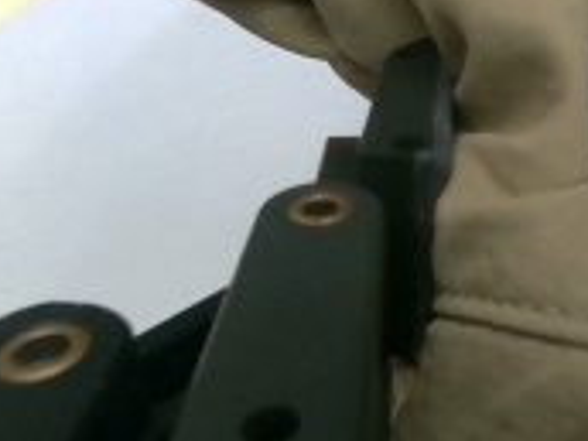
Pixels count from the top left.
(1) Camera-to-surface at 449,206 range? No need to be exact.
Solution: 0.08 meters.
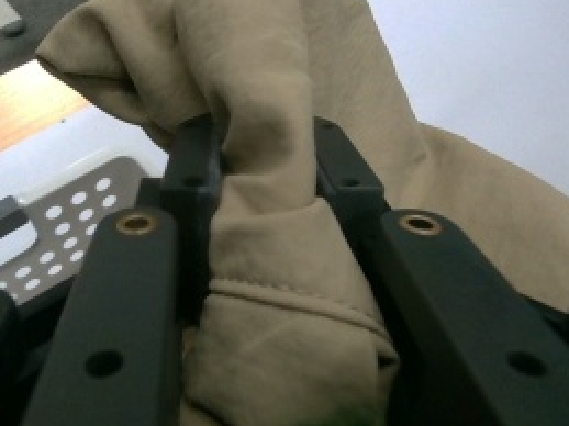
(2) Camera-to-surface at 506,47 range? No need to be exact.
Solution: 0.47 meters.
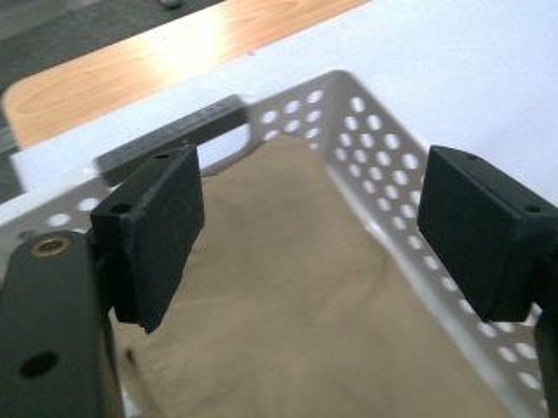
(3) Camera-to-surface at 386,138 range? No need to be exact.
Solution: 0.21 meters.
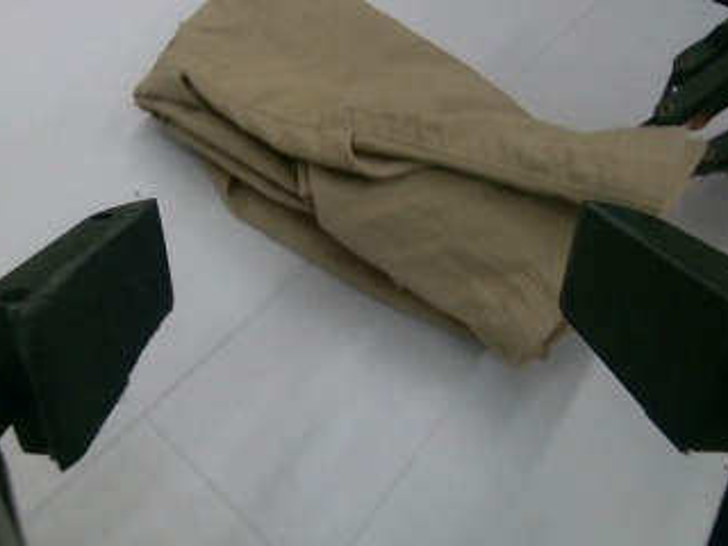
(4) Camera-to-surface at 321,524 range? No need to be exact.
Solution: 0.18 meters.
